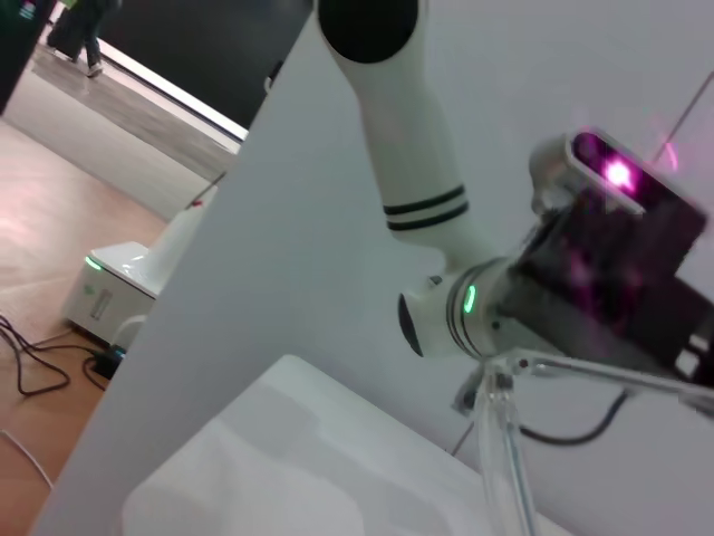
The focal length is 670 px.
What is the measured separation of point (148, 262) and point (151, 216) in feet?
5.51

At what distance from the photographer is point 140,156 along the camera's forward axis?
160.20 inches

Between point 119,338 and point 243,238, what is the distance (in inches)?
58.31

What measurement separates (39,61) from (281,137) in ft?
13.72

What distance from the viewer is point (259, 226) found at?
745 millimetres

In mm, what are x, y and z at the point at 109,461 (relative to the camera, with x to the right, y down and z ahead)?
(-310, 234, 829)

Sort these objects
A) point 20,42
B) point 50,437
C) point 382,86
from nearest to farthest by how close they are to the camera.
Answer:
point 382,86, point 20,42, point 50,437

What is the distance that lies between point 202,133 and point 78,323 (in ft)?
7.54

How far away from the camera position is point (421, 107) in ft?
1.31

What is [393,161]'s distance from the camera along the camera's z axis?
414mm

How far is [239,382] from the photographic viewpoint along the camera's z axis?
77.9cm

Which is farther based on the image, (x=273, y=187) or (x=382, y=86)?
(x=273, y=187)

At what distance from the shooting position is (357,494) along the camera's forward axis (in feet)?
1.80

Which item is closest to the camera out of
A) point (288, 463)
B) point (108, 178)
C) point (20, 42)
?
point (288, 463)

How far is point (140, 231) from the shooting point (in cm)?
346.1

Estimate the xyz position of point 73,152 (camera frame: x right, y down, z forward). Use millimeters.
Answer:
(-1721, -692, 4025)

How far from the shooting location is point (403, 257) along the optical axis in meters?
0.72

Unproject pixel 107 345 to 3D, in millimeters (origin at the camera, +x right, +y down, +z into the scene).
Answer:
(-811, 240, 2148)

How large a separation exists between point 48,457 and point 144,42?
3210mm

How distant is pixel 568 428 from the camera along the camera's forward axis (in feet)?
2.36

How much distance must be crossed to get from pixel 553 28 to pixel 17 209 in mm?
2692

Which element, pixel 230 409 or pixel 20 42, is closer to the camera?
pixel 230 409

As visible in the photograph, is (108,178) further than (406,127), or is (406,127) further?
(108,178)
